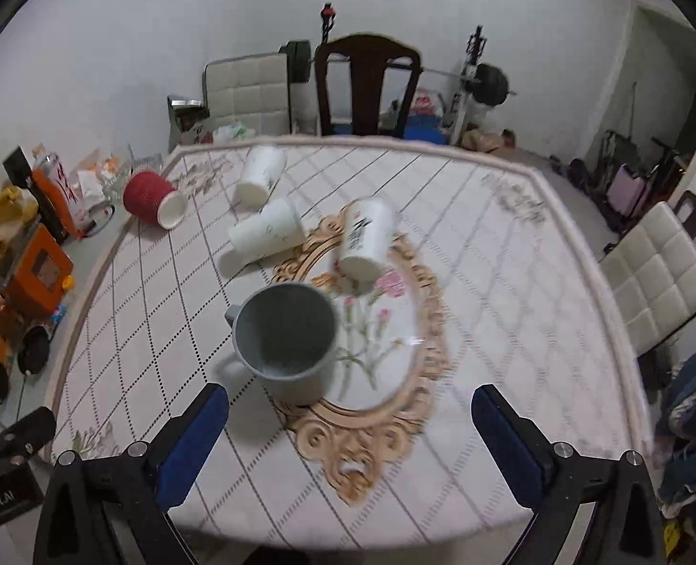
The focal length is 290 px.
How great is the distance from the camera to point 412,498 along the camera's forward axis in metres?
0.217

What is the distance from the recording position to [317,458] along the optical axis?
0.789ft

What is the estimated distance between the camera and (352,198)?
465 mm

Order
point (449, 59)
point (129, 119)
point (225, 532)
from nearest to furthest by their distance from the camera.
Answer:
point (225, 532), point (129, 119), point (449, 59)

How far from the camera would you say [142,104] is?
2.173 feet

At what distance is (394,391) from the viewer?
0.932 feet

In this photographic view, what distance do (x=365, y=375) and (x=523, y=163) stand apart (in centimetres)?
272.2

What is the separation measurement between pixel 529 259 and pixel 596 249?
76.99 inches

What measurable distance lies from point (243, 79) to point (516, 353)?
1.399 meters

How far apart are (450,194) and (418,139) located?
1371 mm

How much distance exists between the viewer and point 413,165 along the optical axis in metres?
0.544

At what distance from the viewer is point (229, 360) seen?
0.967 feet

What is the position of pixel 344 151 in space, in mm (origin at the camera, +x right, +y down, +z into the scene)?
(-8, -271, 563)

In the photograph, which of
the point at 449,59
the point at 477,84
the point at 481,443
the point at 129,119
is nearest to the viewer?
the point at 481,443

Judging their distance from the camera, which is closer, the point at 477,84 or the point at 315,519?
the point at 315,519

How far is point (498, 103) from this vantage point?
1.523 metres

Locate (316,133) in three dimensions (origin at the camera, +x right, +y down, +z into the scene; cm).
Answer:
(-24.8, -119.4, 212.8)

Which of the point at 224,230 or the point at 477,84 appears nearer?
the point at 224,230

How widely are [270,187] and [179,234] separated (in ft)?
0.542

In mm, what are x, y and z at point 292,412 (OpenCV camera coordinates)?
(-55, 128, 267)

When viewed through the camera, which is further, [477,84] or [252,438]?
[477,84]

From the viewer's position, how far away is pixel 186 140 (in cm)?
86.7

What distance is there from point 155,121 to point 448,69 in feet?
6.633
